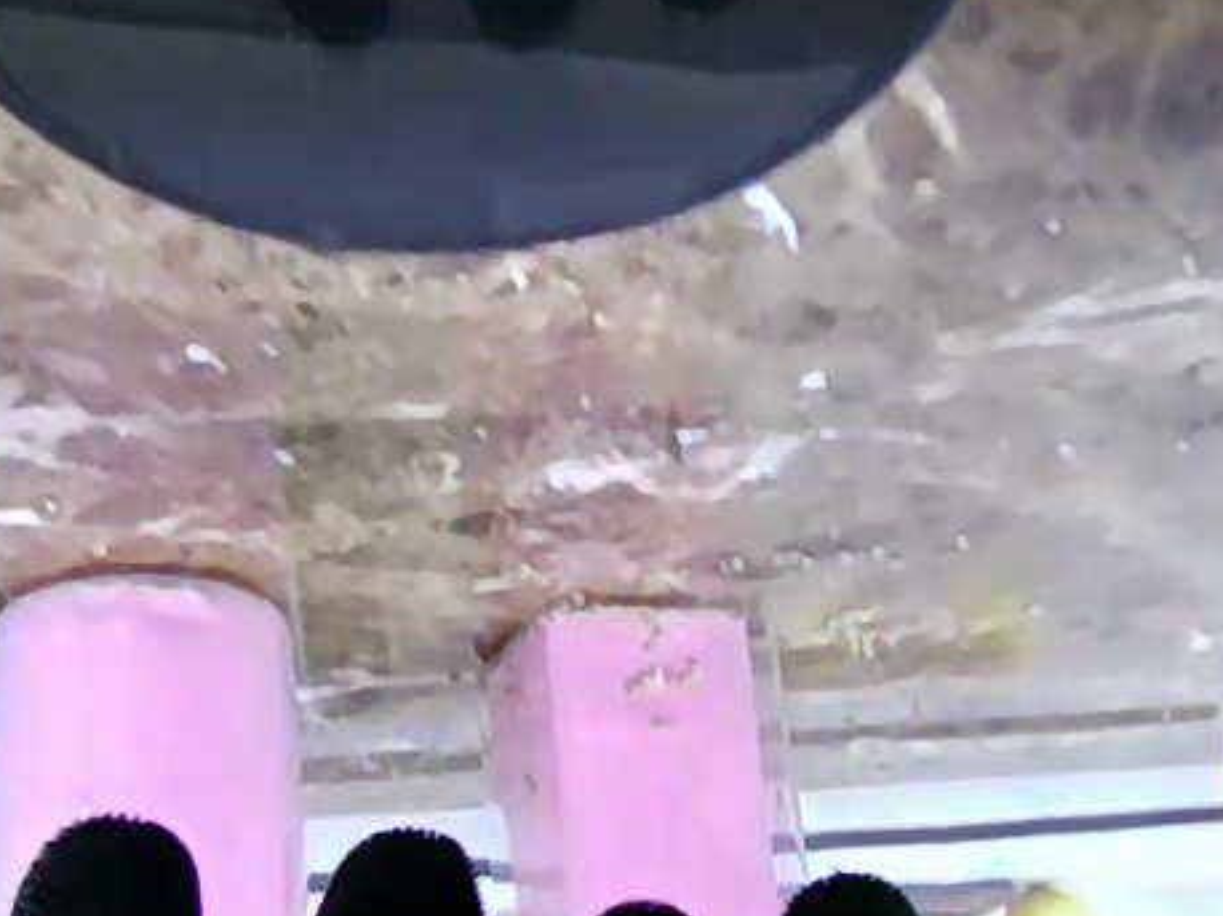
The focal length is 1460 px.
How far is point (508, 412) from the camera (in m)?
0.223
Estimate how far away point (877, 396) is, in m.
0.234
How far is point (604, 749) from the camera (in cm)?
31.6
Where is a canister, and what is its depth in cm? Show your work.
Location: (628, 759)
Endpoints: (509, 858), (775, 832)
Size in pixels = sqrt((775 - 509)**2 + (858 - 832)**2) = 267 px
Real size ~ 6.0 cm
Depth = focal length * real size / size in pixels = 1460 * 6.0 / 267 = 32.8 cm
